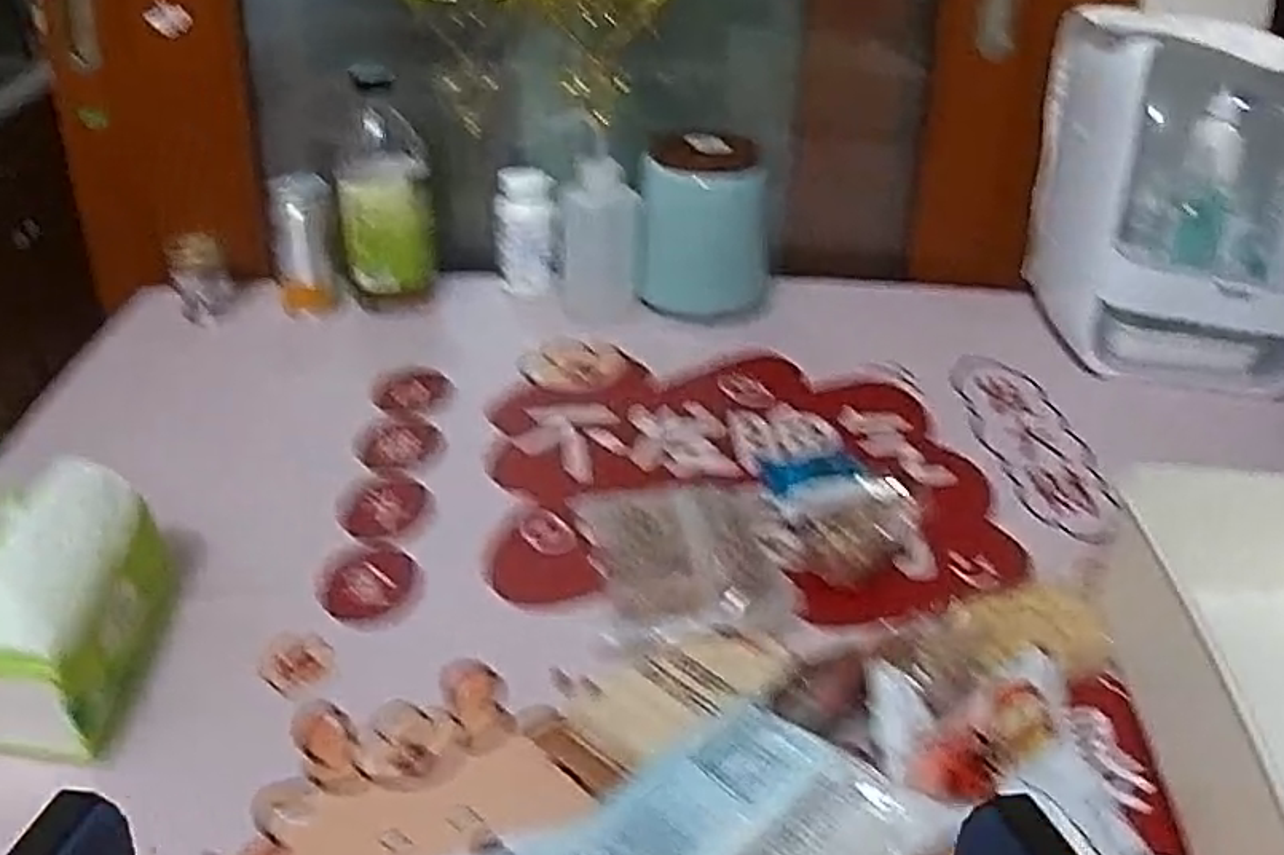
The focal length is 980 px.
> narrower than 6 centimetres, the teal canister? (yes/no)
no
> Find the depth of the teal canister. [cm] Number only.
70.8
